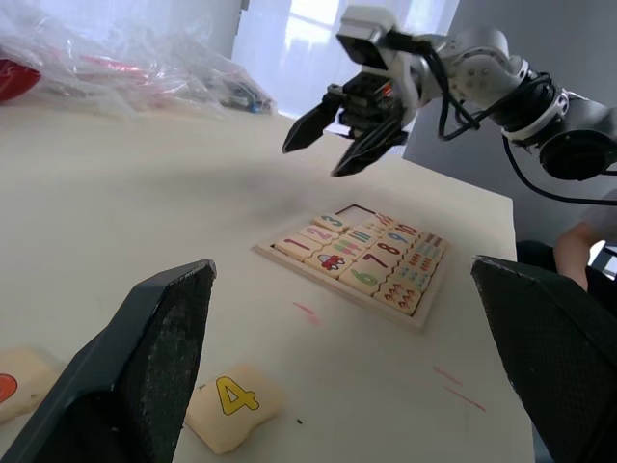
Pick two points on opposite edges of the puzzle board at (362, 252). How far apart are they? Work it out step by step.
Actual span ≈ 12.4 cm
Edges: (303, 223), (437, 289)
Span in the image = √((437 − 303)² + (289 − 223)²) = 149 px
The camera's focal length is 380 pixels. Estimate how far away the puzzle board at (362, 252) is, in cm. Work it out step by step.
Depth = focal length × actual span / span in the image = 380 × 12.4 / 149 = 31.6 cm
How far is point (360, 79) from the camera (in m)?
0.33
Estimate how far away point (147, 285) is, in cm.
7.3
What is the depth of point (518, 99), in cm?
35.2
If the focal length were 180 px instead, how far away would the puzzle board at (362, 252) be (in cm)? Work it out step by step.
Depth = focal length × actual span / span in the image = 180 × 12.4 / 149 = 15.0 cm
